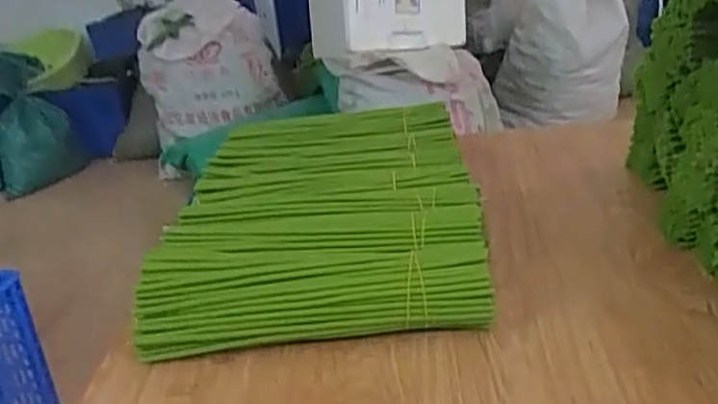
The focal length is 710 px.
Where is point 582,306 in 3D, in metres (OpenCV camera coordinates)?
(0.168, 0.079, 0.537)

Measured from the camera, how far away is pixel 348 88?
8.255ft

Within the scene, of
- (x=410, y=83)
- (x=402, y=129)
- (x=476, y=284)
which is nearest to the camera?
(x=476, y=284)

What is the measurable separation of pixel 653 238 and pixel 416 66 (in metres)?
1.699

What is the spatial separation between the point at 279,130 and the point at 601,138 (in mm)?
393

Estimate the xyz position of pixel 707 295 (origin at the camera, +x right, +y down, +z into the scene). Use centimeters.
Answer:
(25.8, 6.9, 52.7)

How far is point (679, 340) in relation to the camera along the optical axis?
0.491 metres

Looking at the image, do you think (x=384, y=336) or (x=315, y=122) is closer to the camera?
(x=384, y=336)

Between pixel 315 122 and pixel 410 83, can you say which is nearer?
pixel 315 122

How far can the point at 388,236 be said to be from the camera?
1.862 feet

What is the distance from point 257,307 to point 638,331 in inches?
10.83

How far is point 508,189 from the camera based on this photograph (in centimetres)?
77.1

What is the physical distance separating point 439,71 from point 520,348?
1847mm

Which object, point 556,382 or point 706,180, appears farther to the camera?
point 706,180

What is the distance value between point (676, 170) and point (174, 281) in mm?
430

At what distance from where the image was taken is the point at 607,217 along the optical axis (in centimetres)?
71.2

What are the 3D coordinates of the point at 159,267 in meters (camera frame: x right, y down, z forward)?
(-0.156, 0.052, 0.558)

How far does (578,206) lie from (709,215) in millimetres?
188

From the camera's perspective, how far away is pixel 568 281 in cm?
58.1

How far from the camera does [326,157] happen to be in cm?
76.6

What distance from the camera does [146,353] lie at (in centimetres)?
53.8

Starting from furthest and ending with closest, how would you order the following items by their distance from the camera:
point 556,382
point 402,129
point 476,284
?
point 402,129 > point 476,284 > point 556,382

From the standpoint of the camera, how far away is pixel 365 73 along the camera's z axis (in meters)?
2.383
